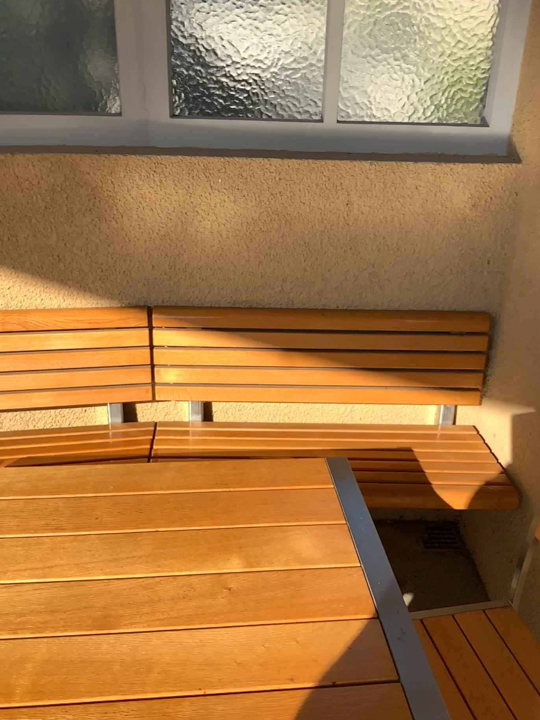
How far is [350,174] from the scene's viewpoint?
1848mm

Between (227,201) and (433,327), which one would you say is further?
(433,327)

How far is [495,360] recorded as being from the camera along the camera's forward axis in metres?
2.02

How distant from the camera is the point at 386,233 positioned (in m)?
1.93

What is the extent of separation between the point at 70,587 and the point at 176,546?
0.19m

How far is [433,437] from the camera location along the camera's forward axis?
2.05 m

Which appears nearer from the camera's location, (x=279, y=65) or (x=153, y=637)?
(x=153, y=637)

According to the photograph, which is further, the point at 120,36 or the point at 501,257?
the point at 501,257

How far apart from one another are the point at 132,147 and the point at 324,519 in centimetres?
128

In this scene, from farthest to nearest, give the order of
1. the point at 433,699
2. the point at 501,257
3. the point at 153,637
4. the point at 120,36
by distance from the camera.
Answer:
the point at 501,257, the point at 120,36, the point at 153,637, the point at 433,699

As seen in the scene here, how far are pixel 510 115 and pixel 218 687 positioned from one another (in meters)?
1.73

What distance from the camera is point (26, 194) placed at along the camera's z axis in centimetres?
183

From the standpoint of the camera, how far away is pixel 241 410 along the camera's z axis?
2086 mm

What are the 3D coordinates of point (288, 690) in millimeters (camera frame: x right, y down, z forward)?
(25, 444, 846)

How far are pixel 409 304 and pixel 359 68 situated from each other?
734 millimetres

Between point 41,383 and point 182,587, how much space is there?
114 centimetres

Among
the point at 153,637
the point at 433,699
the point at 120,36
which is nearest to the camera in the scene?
the point at 433,699

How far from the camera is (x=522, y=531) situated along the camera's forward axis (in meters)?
1.75

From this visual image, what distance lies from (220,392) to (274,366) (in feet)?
0.64

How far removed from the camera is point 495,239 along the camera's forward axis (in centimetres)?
194

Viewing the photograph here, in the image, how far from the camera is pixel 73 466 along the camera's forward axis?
1.33m

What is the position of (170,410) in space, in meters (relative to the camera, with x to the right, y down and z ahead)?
(-0.33, 0.17, 2.08)

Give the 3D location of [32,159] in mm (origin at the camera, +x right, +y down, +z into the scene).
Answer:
(-671, -565, 1784)
